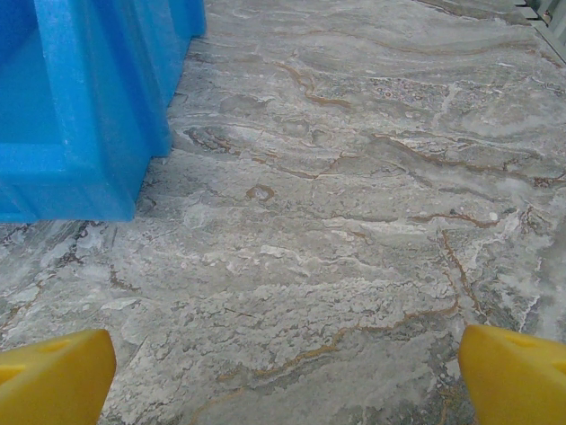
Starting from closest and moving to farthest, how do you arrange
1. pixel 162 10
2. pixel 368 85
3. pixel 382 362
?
pixel 382 362 → pixel 162 10 → pixel 368 85

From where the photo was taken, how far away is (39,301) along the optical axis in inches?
6.03

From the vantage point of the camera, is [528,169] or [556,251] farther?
[528,169]

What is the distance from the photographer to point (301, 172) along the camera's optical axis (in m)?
0.200

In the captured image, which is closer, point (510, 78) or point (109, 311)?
point (109, 311)

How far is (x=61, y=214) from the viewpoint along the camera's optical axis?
0.149m

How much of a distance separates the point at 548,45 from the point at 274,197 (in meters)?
0.277

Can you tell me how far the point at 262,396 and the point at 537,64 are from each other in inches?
12.15

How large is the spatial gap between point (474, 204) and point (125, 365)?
18.5cm

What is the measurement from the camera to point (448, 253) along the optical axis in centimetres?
17.0

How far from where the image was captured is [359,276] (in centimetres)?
16.2

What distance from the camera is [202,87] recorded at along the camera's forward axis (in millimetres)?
246

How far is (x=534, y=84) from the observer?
0.254 m

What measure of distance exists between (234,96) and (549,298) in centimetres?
21.1

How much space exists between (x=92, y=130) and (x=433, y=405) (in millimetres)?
160

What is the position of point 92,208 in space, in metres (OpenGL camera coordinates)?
(-0.079, 0.002, -0.145)

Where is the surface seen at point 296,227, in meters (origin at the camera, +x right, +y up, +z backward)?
(0.007, -0.008, -0.178)

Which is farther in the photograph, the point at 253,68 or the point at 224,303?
the point at 253,68

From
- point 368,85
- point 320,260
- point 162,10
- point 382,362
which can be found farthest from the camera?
point 368,85

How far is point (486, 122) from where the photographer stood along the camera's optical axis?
0.748ft

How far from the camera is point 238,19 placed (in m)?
0.304

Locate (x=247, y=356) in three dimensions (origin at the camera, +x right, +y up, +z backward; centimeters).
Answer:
(-1.4, -5.8, -14.1)

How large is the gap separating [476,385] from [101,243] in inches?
6.41
